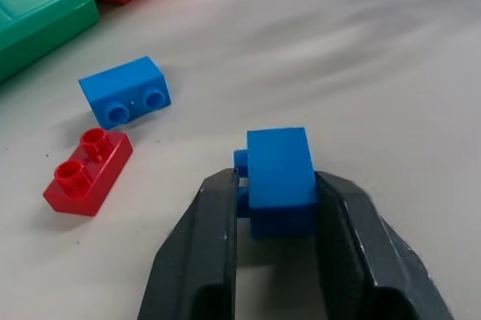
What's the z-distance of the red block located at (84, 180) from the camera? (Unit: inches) Approximately 5 inches
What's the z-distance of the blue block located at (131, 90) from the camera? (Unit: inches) Approximately 6 inches
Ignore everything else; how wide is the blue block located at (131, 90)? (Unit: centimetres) Approximately 3 centimetres
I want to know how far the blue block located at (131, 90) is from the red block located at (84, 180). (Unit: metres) Approximately 0.05 metres
